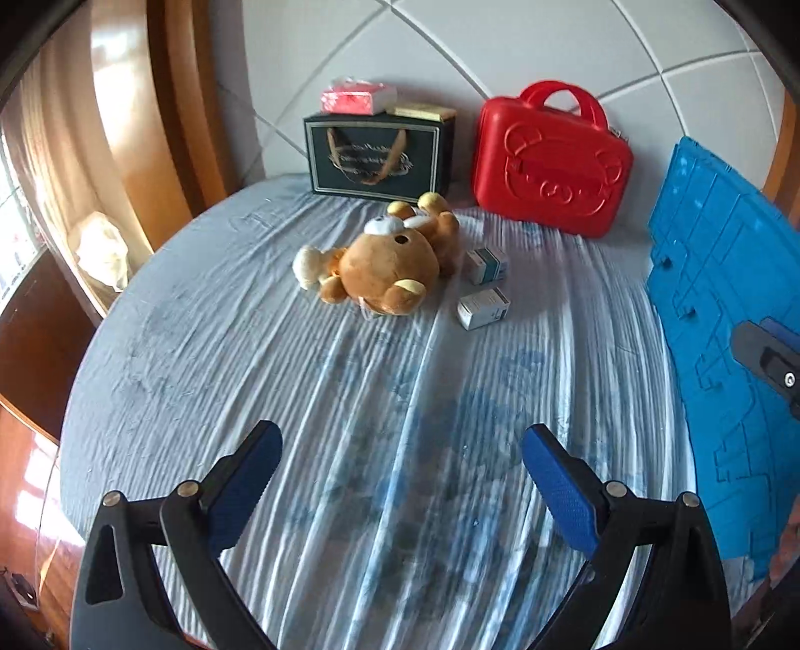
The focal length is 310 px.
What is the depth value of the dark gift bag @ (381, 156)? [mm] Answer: That's 475mm.
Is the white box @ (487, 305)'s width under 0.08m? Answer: Yes.
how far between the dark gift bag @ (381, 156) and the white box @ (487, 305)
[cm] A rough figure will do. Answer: My estimate is 34cm.
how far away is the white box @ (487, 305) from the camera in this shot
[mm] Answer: The depth is 348mm.
